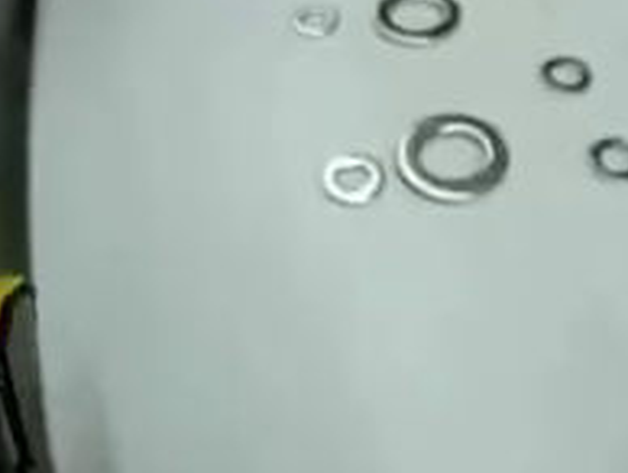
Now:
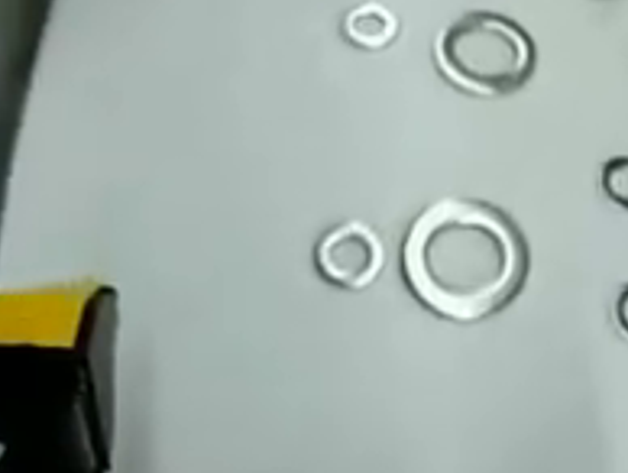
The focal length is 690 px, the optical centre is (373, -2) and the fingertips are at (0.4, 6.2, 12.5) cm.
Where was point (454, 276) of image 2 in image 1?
[446, 172]
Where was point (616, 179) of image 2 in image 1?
[557, 74]
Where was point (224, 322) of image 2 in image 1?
[256, 256]
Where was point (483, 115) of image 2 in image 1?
[428, 58]
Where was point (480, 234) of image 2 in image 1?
[459, 138]
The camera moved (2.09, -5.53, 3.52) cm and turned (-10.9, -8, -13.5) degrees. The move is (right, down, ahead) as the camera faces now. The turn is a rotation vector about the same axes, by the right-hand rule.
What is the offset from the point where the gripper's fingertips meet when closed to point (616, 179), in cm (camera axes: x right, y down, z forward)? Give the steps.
In image 1: (557, 74)
Lens distortion: large, but it mostly cancels out here
With the camera's turn undone = (557, 74) rotated by (10.9, 8, 13.5) degrees = (654, -2)
Parallax in y = -2 − 179 = -181 px
Pixels from centre = -2 − (-2) = 0 px
Depth = (focal length × move down − pixels from centre × move ahead) ÷ parallax = (690 × (-5.53) − 0 × 3.52) ÷ (-181) = (-3815.7 − 0) ÷ (-181) = -3815.7 ÷ (-181) = 21.1 cm
Right of the camera ≈ 8.0 cm
Down from the camera ≈ 5.9 cm
From the fingertips = (right, down, depth) − fingertips = (8.0, 5.9, 21.1) − (0.4, 6.2, 12.5) = (7.6, -0.3, 8.6) cm
If I closed now, would that point be between the fingertips? no
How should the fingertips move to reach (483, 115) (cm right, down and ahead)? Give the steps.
In image 1: (428, 58)
Lens distortion: small
With the camera's turn undone = (428, 58) rotated by (10.9, 8, 13.5) degrees = (526, -50)
Parallax in y = -50 − 115 = -165 px
Pixels from centre = -50 − (-2) = -48 px
Depth = (focal length × move down − pixels from centre × move ahead) ÷ parallax = (690 × (-5.53) − (-48) × 3.52) ÷ (-165) = (-3815.7 − (-168.96)) ÷ (-165) = -3646.74 ÷ (-165) = 22.1 cm
Right of the camera = (x − centre x) × depth ÷ focal length = (483 − 373) × 22.1 ÷ 690 = 3.5 cm
Down from the camera = (y − centre y) × depth ÷ focal length = (115 − (-2)) × 22.1 ÷ 690 = 3.7 cm
From the fingertips = (right, down, depth) − fingertips = (3.5, 3.7, 22.1) − (0.4, 6.2, 12.5) = (3.1, -2.5, 9.6) cm
If I closed now, would that point be between the fingertips? no
